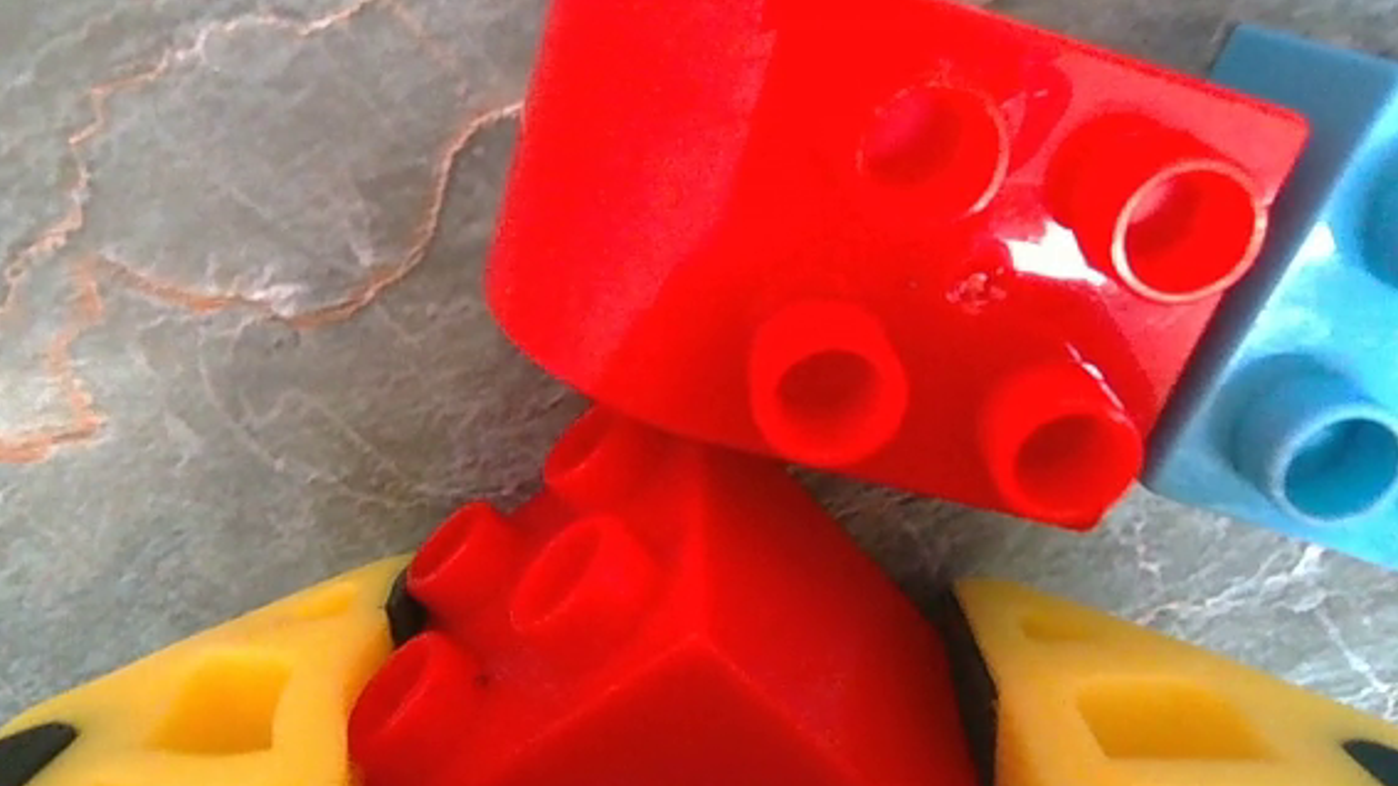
the bright red lego brick at pixel (837, 218) broader than 1.3cm
A. Yes
B. No
Answer: A.
The bright red lego brick at pixel (837, 218) length?
A. 3.2cm
B. 4.7cm
Answer: B.
what is distance of the small light blue brick at pixel (1330, 407) to the camera
A. 12.5cm
B. 6.1cm
C. 25.6cm
D. 52.4cm
Answer: B.
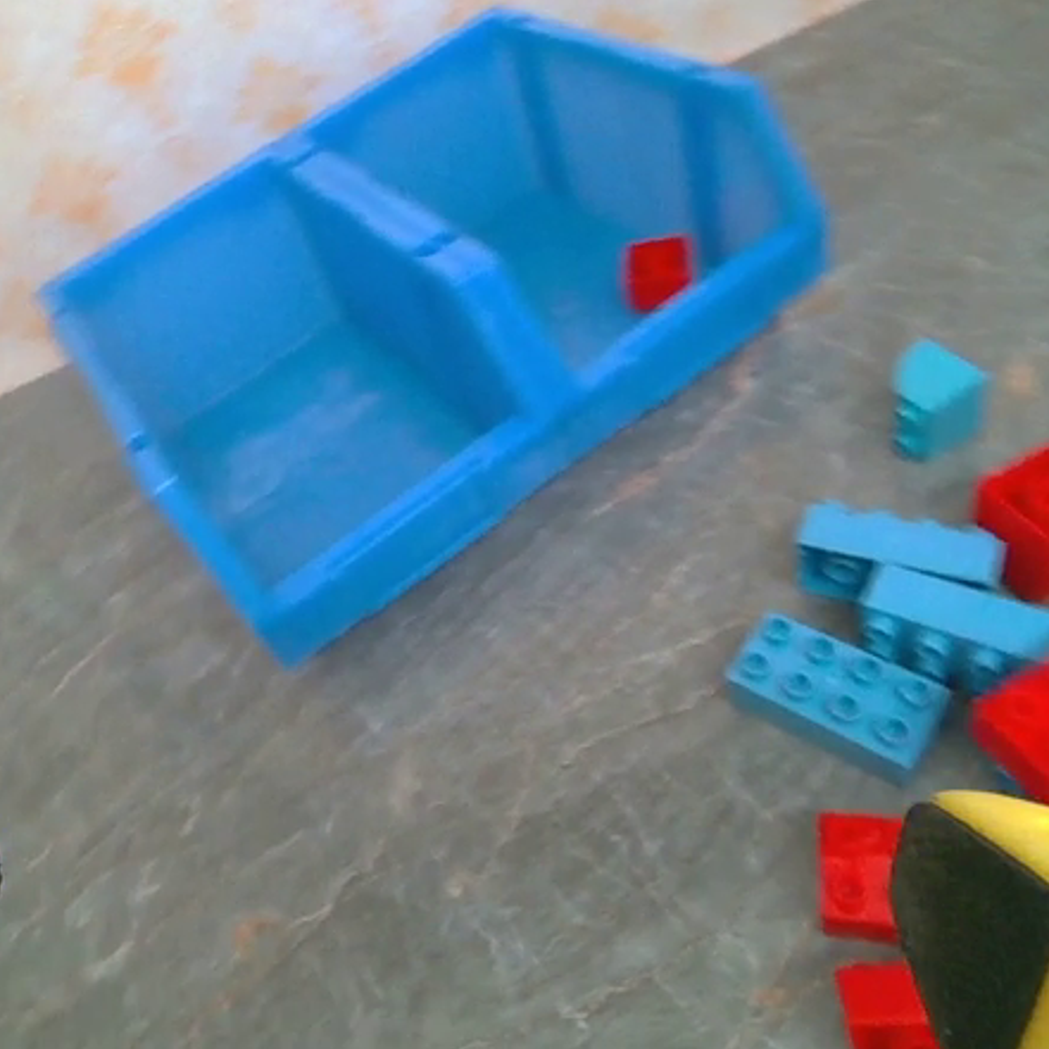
the blue bin at pixel (374, 331) broader than 60cm
A. No
B. Yes
Answer: A.
what is distance of the light blue brick at pixel (938, 388) to the camera
A. 20.4cm
B. 36.2cm
Answer: B.
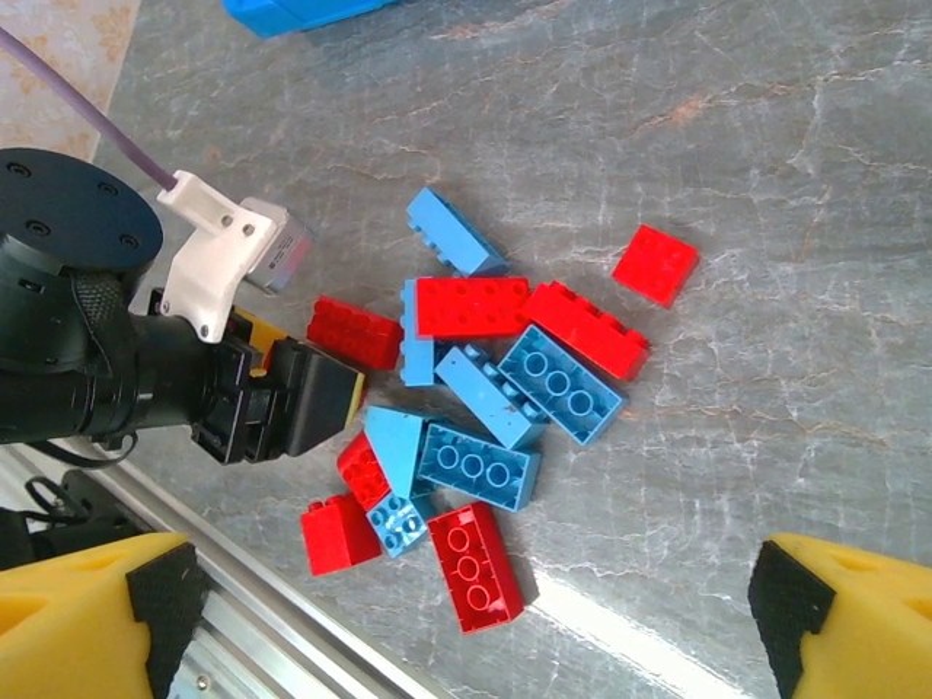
the red lego at pixel (656, 265) broader than 1cm
A. No
B. Yes
Answer: B.
what is distance of the light blue brick at pixel (457, 243) to the camera
A. 32.6cm
B. 49.6cm
C. 21.5cm
D. 14.1cm
Answer: A.
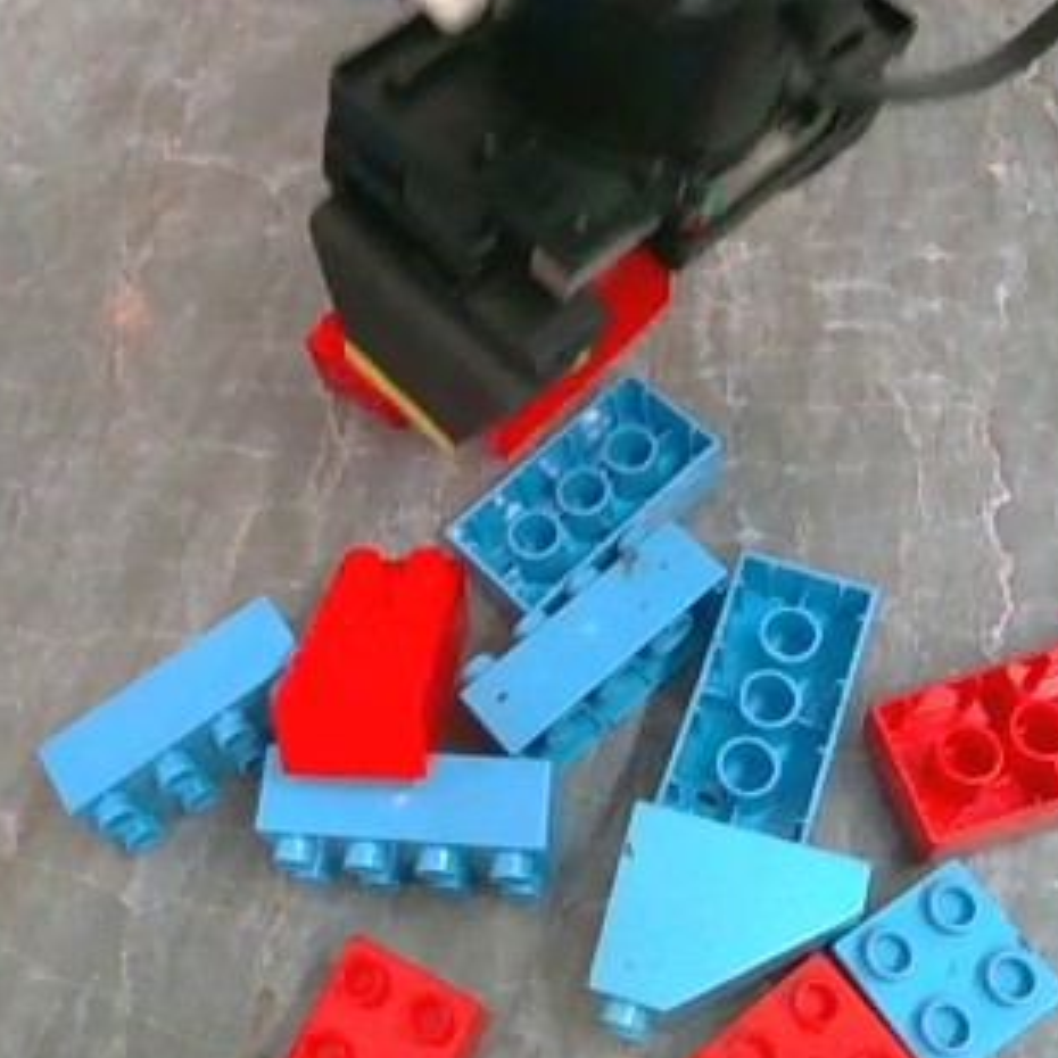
what is distance of the light blue brick at pixel (148, 759) to the camera
A. 30.2cm
B. 64.7cm
Answer: A.
